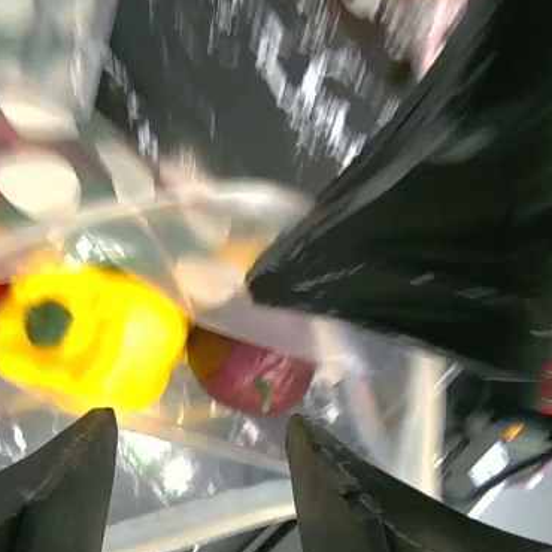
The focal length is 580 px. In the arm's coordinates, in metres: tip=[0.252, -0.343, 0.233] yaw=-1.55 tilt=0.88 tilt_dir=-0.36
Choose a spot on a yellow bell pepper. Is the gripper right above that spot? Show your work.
Yellow bell pepper: pixel (90, 334)
Where the gripper would land: (106, 383)
Error right in the image ~ -0.007 m
Error up in the image ~ 0.020 m
Image right, in the arm's axes = (cos(yaw), sin(yaw)) = (cos(-1.55), sin(-1.55)) = (0.021, -1.000)
Image up, in the arm's axes = (-sin(yaw), cos(yaw)) = (1.000, 0.021)
Move = error right * image right + error up * image up = -0.007 * (0.021, -1.000) + 0.020 * (1.000, 0.021) = (0.020, 0.007) m
New position = tip + move = (0.252, -0.343) + (0.020, 0.007) = (0.272, -0.336) m
Distance to move = sqrt(0.020**2 + 0.007**2) = 0.021 m
Lined up (within 0.02 m)? 0.021 >= 0.02, so no
